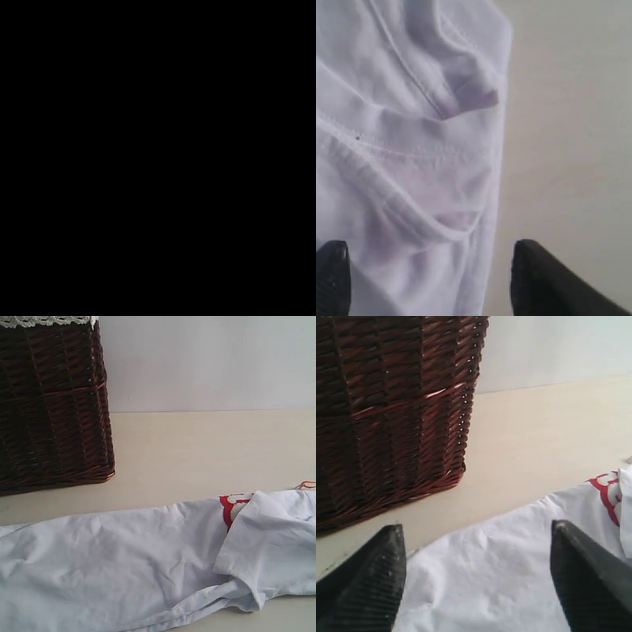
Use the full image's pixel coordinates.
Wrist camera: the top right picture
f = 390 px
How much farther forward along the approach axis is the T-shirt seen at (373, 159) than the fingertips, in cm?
5.0 cm
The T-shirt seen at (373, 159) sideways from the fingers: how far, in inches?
left 0.9 in
